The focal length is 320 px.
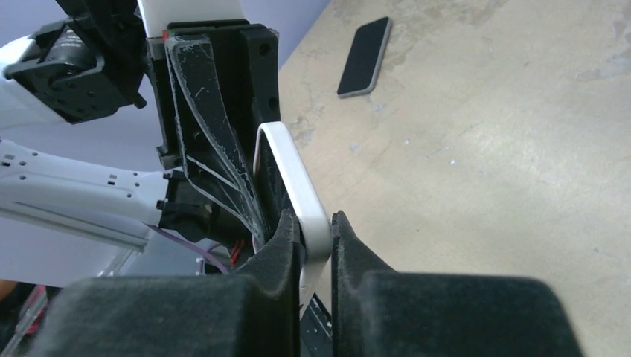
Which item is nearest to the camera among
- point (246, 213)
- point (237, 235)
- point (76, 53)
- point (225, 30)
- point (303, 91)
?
point (225, 30)

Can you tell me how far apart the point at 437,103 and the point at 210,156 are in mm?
311

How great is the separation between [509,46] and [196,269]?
595mm

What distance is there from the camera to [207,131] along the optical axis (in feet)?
0.59

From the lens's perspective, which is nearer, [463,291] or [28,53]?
[463,291]

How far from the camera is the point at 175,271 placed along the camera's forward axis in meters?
0.64

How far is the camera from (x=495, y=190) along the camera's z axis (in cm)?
32.5

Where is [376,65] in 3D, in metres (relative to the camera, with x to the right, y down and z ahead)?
(0.086, -0.185, 0.505)

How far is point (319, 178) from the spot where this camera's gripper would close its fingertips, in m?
0.35

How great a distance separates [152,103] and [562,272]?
709mm

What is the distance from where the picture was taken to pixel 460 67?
0.41 meters

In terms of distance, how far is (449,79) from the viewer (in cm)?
41.5

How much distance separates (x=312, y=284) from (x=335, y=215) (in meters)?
0.03

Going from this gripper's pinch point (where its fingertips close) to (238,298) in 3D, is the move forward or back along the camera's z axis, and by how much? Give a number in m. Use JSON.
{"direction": "back", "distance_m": 0.109}

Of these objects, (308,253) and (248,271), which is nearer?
(248,271)

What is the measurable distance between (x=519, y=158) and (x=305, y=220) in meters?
0.29

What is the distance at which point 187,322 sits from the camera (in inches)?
1.26

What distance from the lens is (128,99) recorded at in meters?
0.26

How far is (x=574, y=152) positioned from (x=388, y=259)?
209 millimetres

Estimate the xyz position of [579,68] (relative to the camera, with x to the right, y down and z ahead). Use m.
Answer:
(0.260, -0.117, 0.322)

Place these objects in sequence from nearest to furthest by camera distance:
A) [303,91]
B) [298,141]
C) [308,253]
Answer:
1. [308,253]
2. [298,141]
3. [303,91]

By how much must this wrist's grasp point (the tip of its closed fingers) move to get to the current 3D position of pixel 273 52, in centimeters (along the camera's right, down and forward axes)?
(-2.8, -9.5, 4.5)

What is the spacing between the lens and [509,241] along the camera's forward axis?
30.0 cm

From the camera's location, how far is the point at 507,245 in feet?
0.98

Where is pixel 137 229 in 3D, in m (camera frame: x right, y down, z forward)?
(-0.440, 0.109, 0.766)

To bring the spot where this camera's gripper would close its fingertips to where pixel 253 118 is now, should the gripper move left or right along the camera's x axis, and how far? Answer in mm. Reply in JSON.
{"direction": "left", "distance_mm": 41}

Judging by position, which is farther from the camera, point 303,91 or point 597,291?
point 303,91
